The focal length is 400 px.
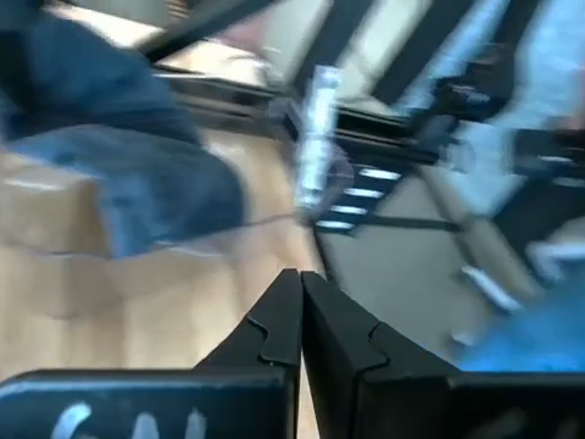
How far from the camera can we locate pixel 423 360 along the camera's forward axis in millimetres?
62

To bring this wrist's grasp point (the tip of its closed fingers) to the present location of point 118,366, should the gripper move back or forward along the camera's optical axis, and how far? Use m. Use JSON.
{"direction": "forward", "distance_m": 0.158}

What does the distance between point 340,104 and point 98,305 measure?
1.372 feet

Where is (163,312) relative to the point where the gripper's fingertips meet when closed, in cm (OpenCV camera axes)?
(-10.5, 5.4, 19.5)

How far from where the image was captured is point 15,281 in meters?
0.27

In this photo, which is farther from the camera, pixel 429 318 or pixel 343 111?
pixel 429 318

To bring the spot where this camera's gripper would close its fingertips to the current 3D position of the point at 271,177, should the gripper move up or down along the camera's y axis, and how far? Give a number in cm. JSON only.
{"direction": "up", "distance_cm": 6.8}

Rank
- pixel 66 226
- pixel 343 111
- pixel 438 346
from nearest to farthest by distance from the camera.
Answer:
pixel 66 226 → pixel 343 111 → pixel 438 346

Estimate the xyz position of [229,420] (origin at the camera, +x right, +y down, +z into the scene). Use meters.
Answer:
(-0.006, 0.018, 0.035)

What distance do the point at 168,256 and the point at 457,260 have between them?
76.22 inches

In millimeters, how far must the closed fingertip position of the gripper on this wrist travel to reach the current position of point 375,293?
1583

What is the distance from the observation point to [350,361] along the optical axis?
2.53 inches

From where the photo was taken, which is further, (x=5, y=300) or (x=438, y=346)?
(x=438, y=346)

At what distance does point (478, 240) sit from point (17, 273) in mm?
2290

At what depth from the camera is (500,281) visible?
2.04m

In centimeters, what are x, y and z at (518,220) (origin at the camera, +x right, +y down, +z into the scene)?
(116.7, 0.4, 210.0)

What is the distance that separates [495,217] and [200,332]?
225.1 centimetres

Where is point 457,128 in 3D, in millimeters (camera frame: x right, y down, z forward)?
(234, -129, 574)

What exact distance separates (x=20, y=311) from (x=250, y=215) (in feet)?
0.71

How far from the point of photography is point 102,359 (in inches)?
10.47

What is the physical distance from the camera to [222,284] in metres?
0.34

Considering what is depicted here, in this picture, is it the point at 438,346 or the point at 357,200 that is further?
the point at 438,346

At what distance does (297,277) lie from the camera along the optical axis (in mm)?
100

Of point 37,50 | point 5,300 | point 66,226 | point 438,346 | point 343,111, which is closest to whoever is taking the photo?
point 37,50

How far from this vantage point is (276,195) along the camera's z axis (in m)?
0.44

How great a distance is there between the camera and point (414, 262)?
6.096ft
